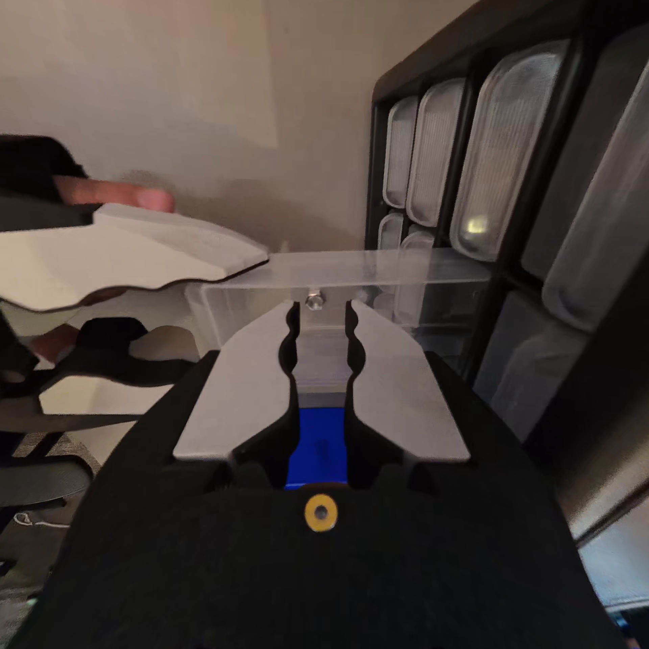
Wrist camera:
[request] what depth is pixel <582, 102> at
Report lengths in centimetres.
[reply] 6.4 cm
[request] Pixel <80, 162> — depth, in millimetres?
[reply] 193 mm
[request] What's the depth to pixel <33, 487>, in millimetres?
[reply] 382 mm
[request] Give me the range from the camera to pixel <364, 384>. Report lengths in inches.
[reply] 3.2 in
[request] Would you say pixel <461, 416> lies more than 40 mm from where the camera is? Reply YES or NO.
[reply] YES
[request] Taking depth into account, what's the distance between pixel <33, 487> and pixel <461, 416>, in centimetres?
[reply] 57.9 cm
